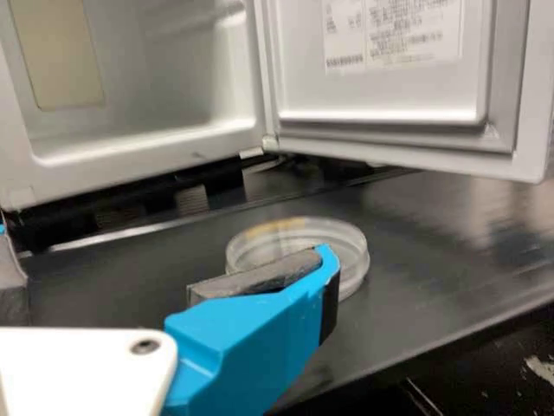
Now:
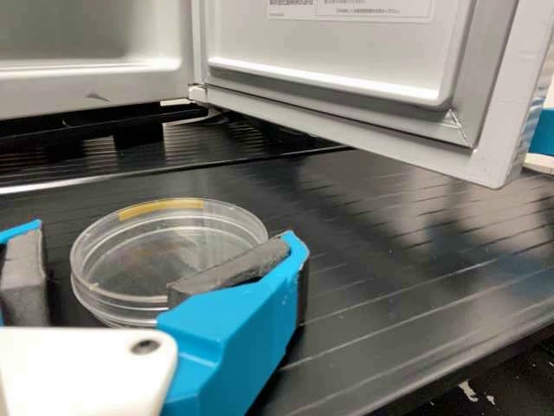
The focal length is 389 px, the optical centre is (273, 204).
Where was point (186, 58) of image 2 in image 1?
[259, 116]
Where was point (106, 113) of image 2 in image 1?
[201, 167]
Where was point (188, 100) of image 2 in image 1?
[262, 150]
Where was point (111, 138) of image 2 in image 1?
[203, 188]
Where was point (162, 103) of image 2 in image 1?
[241, 154]
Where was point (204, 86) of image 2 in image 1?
[276, 137]
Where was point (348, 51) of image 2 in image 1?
[395, 91]
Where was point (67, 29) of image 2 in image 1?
[160, 107]
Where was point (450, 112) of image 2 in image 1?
[489, 126]
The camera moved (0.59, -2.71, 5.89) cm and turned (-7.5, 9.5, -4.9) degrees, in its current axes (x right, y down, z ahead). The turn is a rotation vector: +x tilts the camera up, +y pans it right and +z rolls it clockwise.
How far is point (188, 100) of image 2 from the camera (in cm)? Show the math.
Same point in image 1: (262, 150)
Lens distortion: small
Corrected for the turn = (262, 150) rotated by (7.5, -9.5, 4.9) degrees = (202, 92)
Disparity in x = 202 - 188 = 14 px
Pixels from centre = 202 - 273 = -71 px
Depth = (focal length * move right - pixels from centre * move ahead) / disparity = (389 * 0.59 - (-71) * 5.89) / 14 = (229.51 - (-418.19)) / 14 = 647.7 / 14 = 46.3 cm
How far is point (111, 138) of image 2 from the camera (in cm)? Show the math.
Same point in image 1: (203, 188)
Lens distortion: small
Corrected for the turn = (203, 188) rotated by (7.5, -9.5, 4.9) degrees = (136, 125)
Disparity in x = 136 - 111 = 25 px
Pixels from centre = 136 - 273 = -137 px
Depth = (focal length * move right - pixels from centre * move ahead) / disparity = (389 * 0.59 - (-137) * 5.89) / 25 = (229.51 - (-806.93)) / 25 = 1036.44 / 25 = 41.5 cm
